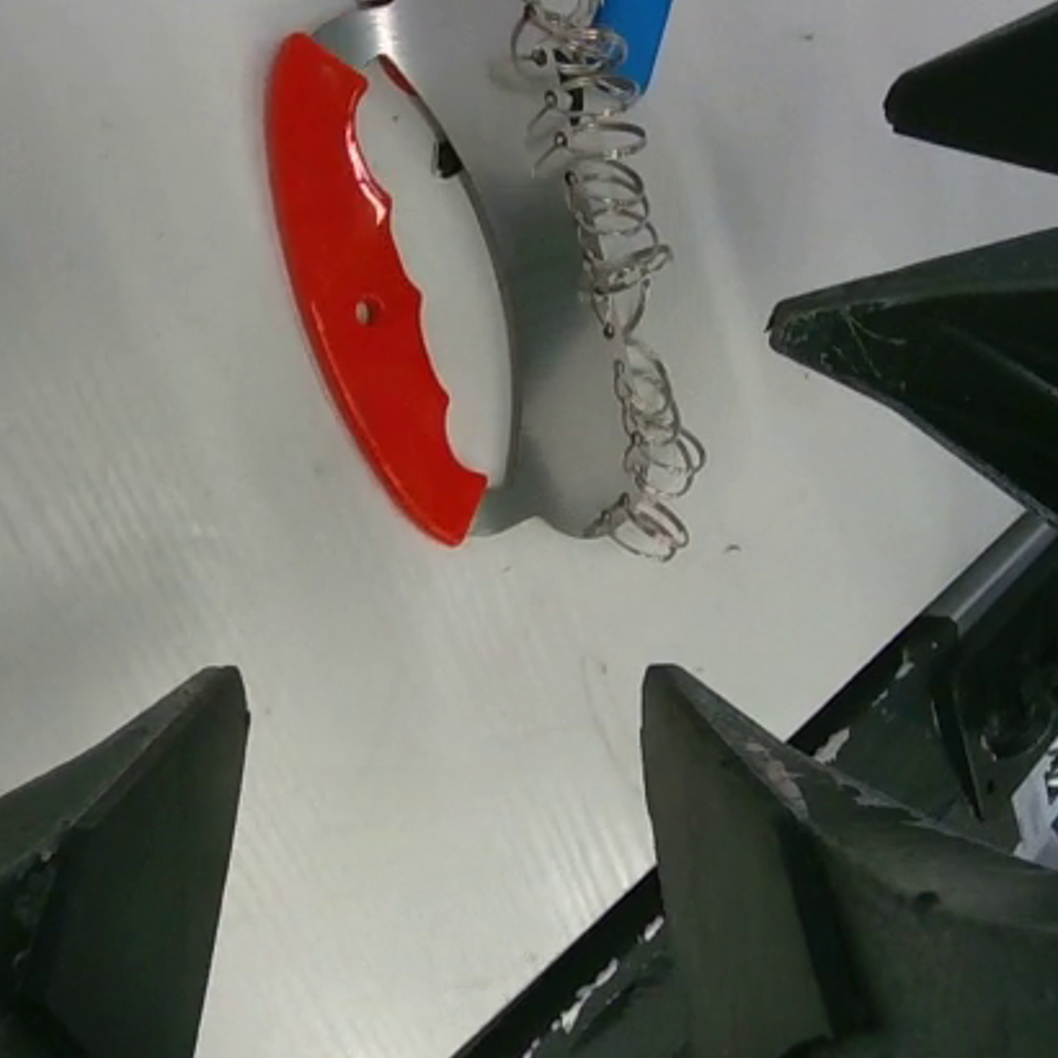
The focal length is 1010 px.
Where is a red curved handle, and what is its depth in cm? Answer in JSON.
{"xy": [354, 295], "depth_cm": 22.5}
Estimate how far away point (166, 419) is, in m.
0.205
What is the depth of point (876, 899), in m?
0.069
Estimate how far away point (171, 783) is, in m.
0.109
